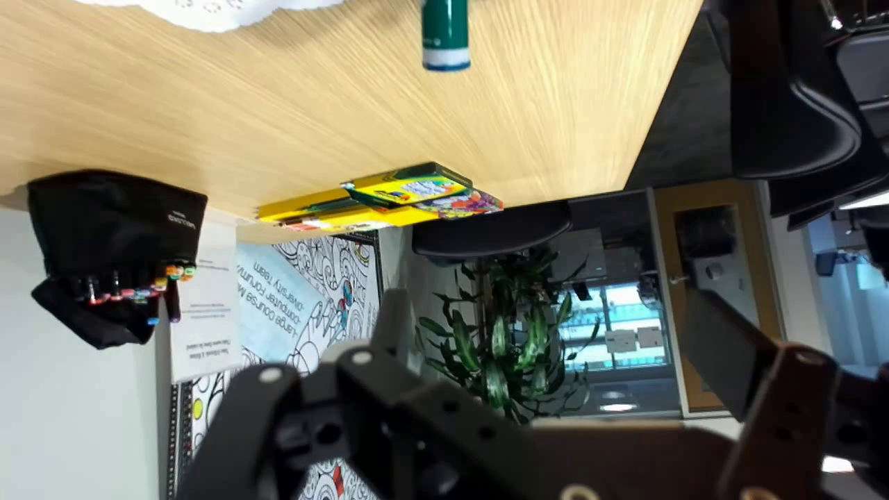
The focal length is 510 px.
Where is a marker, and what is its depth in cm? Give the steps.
Pixel: (444, 35)
Opposite edges: (421, 36), (468, 35)
Span in pixels = √((468 − 421)² + (36 − 35)²) = 47 px
True span ≈ 1.8 cm
Depth = focal length × true span ÷ span in pixels = 510 × 1.8 ÷ 47 = 19.5 cm
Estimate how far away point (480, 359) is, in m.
2.310
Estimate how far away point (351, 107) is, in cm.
51.7
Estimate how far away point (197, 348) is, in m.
0.856
